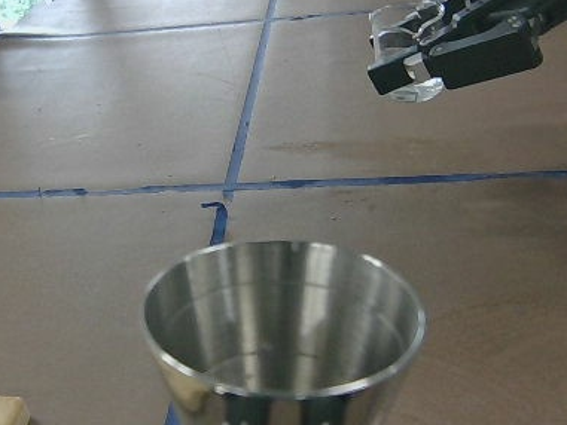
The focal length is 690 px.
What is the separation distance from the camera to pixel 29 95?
2.584 feet

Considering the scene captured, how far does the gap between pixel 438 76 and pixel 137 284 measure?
0.250 meters

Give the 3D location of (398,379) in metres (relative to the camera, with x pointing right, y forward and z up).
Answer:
(0.032, 0.203, -0.047)

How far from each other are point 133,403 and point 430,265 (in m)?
0.217

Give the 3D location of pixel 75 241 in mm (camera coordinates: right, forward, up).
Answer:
(-166, 543, -23)

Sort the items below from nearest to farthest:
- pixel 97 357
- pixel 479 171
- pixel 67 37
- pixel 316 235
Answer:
pixel 97 357 < pixel 316 235 < pixel 479 171 < pixel 67 37

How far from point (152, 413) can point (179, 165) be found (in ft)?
0.903

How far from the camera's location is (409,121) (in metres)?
0.651

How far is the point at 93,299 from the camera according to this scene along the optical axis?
1.592 feet

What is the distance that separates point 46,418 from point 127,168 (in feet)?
0.909

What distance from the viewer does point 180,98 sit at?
0.739 meters

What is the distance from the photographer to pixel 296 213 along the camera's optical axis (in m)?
0.549

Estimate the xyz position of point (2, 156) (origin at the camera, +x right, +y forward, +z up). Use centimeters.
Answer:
(-28.1, 67.0, 5.5)

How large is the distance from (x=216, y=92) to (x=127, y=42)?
0.228 metres

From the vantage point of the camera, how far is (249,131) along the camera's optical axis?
665 millimetres

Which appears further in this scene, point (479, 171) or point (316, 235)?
point (479, 171)

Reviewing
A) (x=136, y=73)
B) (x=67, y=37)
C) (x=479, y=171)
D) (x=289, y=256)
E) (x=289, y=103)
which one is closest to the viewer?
(x=289, y=256)

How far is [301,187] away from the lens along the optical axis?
0.575m

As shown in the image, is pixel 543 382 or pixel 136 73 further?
pixel 136 73

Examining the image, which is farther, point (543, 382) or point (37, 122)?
point (37, 122)

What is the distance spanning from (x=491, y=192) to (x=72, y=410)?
1.127 ft

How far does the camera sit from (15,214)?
583 millimetres

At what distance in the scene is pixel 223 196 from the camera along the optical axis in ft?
1.890
